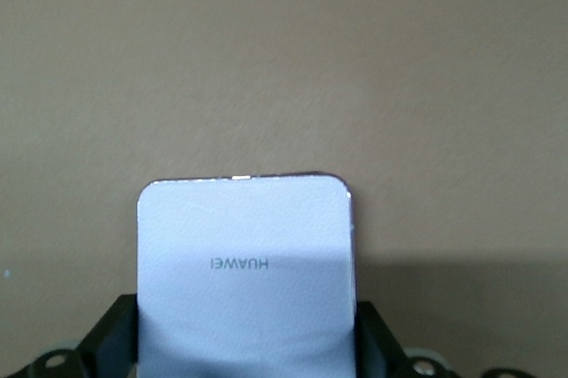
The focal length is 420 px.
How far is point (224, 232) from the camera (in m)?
0.139
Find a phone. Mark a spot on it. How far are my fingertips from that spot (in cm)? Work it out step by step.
Where the fingertips would meet: at (251, 313), depth ≈ 16.4 cm
Phone: at (246, 261), depth ≈ 13.7 cm
Ahead = object depth - fingertip depth = 13.7 - 16.4 = -2.7 cm
Right of the fingertips ≈ 0.0 cm
Down from the fingertips ≈ -2.7 cm
Distance = √(ahead² + right² + down²) = √((-2.7)² + 0.0² + (-2.7)²) = 3.8 cm
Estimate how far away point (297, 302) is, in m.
0.133
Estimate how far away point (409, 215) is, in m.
0.151
